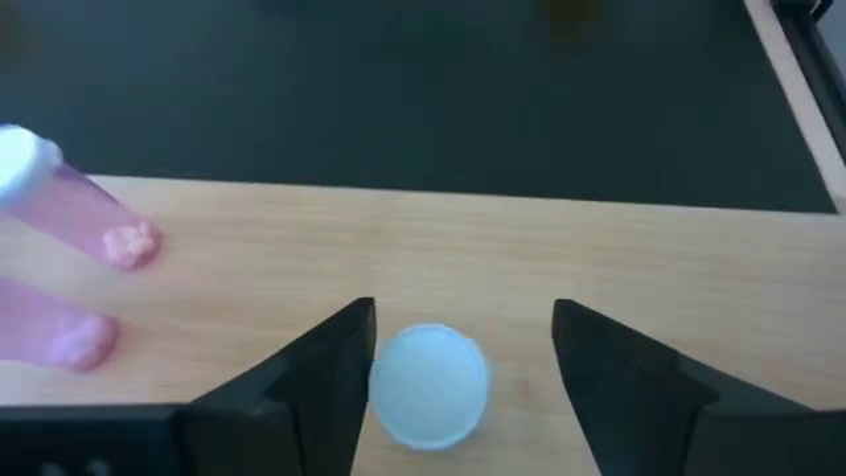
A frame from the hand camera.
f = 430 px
Tell me if the fingertips are on the left or right side of the pink bottle seen at (50, 197) as seen in the image. Right
If you had to move the white cap seen at (31, 154) by hand to line it up with the gripper, which sideways direction in the image would you move it? Right
